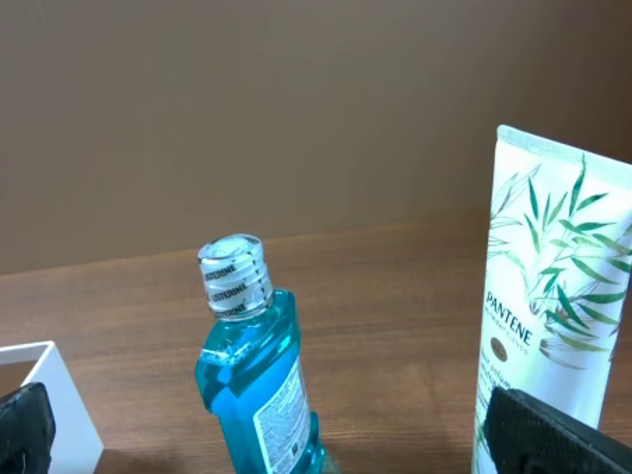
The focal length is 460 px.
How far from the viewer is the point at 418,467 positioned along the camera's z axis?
0.948ft

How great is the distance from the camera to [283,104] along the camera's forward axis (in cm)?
55.2

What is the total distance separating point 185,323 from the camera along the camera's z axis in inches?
18.40

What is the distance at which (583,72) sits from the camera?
550mm

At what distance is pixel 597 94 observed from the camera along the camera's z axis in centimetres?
56.3

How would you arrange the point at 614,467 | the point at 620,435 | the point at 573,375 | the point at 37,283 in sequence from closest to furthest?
the point at 614,467 → the point at 573,375 → the point at 620,435 → the point at 37,283

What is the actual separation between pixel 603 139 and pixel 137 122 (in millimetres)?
580

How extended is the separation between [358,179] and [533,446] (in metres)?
0.53

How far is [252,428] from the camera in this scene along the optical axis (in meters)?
0.22

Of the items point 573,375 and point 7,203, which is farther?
point 7,203

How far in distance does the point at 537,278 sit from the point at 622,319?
0.941ft

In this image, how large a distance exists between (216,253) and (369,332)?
246 millimetres

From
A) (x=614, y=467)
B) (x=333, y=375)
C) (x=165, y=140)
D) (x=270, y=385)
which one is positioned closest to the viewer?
(x=614, y=467)

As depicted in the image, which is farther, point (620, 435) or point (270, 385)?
point (620, 435)

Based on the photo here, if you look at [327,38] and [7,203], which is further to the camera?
[7,203]

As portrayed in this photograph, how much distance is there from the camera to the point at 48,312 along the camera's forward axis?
526 mm

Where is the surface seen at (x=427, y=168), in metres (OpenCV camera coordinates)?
(0.141, -0.088, 0.596)

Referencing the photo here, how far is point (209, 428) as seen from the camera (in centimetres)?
33.5

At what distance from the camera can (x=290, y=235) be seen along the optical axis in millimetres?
632

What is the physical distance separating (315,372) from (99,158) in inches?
15.92

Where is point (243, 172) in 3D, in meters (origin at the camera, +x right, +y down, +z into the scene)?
(-0.095, -0.084, 0.589)

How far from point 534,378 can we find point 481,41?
462mm

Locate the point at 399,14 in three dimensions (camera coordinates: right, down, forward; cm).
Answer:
(9.1, -24.8, 51.4)
